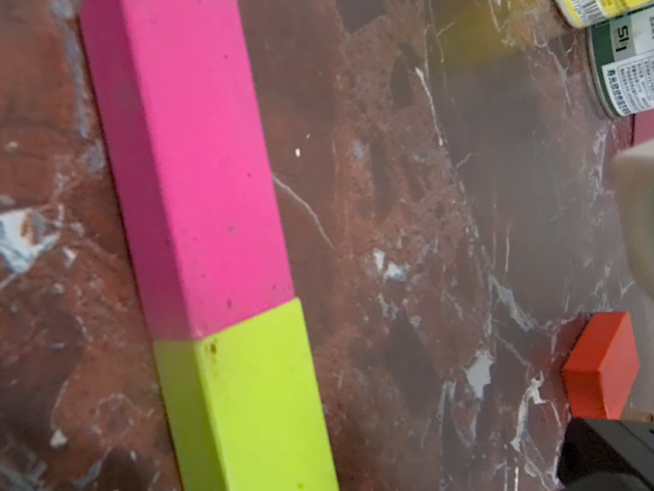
(1) Need the farther of the surface at (591, 126) and the surface at (402, 341) from the camera.
(A) the surface at (591, 126)
(B) the surface at (402, 341)
Solution: A
(2) Which sits in front relative to the camera, the surface at (222, 378) or the surface at (532, 400)?
(A) the surface at (222, 378)
(B) the surface at (532, 400)
Solution: A
(3) What is the distance between the camera and the surface at (192, 172)?
(A) 5 centimetres
(B) 9 centimetres
Solution: B
